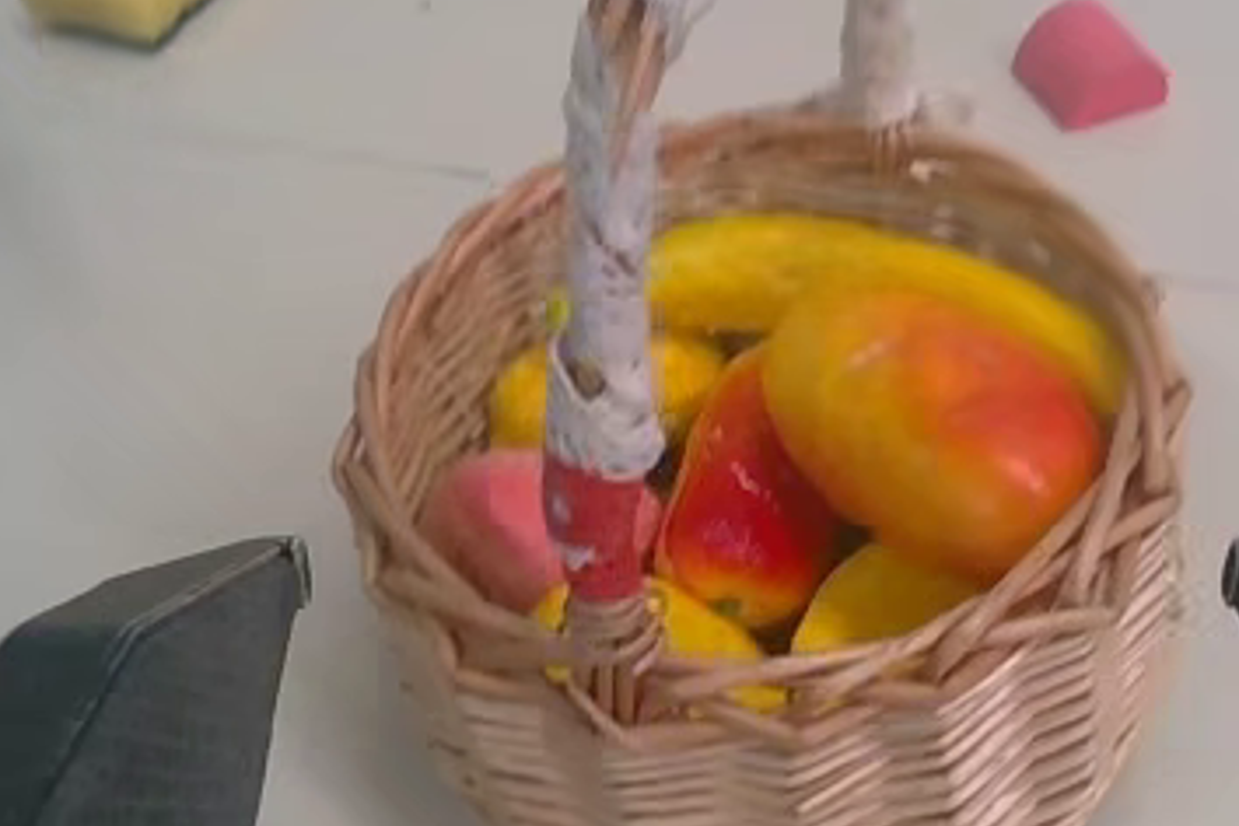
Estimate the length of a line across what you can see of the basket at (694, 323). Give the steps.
Actual span ≈ 17.5 cm
Endpoints: (335, 471), (1038, 183)
Apparent span = √((1038 - 335)² + (471 - 183)²) = 760 px
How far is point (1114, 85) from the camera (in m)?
0.482
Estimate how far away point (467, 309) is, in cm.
33.1
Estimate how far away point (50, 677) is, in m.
0.070
